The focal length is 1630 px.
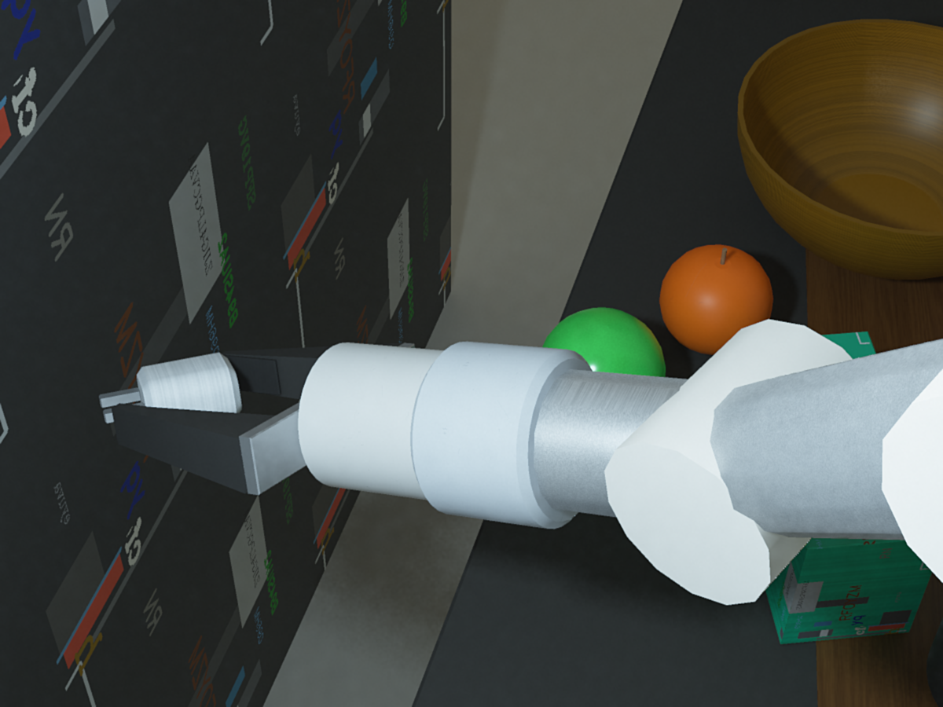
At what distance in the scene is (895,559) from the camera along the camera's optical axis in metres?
0.732

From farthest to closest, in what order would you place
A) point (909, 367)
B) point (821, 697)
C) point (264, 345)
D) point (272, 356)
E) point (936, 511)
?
1. point (264, 345)
2. point (821, 697)
3. point (272, 356)
4. point (909, 367)
5. point (936, 511)

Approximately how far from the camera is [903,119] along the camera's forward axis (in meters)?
1.000

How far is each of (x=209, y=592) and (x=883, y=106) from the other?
0.608 m

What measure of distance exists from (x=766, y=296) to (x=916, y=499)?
1.733 feet

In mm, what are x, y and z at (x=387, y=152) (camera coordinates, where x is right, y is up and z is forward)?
(-74, 176, 1425)

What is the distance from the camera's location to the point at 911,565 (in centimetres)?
73.7

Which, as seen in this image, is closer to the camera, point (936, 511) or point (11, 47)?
point (936, 511)

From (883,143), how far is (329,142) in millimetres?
448

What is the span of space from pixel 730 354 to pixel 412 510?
3.493ft

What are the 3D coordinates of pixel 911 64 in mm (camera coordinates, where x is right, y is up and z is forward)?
(268, 176, 990)

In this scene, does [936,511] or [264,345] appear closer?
[936,511]

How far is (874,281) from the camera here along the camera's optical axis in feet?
3.084

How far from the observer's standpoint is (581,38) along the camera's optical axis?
2.113 m

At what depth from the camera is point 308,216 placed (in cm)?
125.4

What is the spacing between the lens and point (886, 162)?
1.000 meters

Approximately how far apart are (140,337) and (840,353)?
549 millimetres

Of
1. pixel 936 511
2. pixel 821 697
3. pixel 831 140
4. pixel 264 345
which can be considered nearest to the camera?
pixel 936 511

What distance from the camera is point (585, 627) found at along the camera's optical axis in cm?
78.2

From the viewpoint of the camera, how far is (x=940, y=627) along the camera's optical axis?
75.2cm

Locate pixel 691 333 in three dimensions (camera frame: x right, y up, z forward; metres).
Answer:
(0.118, 0.011, 0.873)

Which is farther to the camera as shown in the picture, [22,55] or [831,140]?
[831,140]

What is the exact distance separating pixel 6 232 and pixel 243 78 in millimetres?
293
